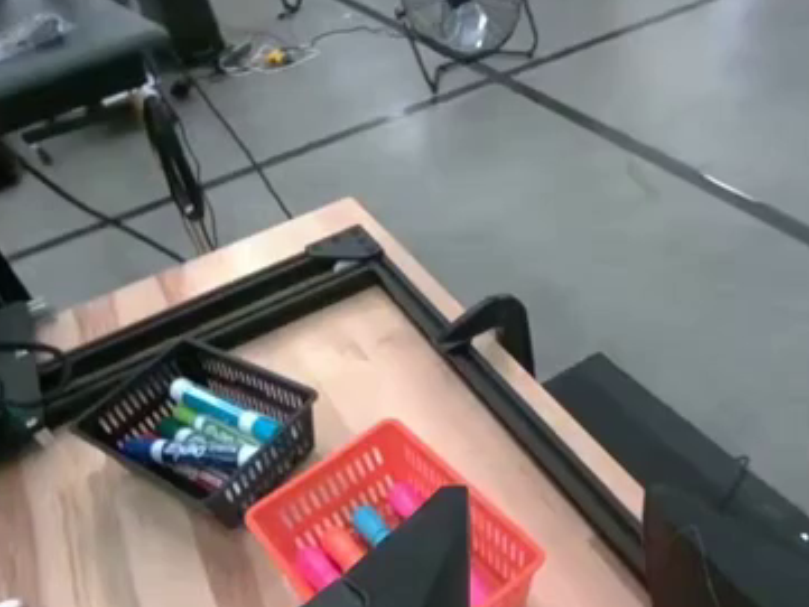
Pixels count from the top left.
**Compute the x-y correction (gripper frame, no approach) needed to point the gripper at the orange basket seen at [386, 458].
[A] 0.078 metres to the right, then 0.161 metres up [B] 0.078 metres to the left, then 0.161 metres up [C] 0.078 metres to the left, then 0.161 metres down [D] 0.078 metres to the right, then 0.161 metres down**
C

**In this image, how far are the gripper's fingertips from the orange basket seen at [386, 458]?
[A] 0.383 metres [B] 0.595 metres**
A

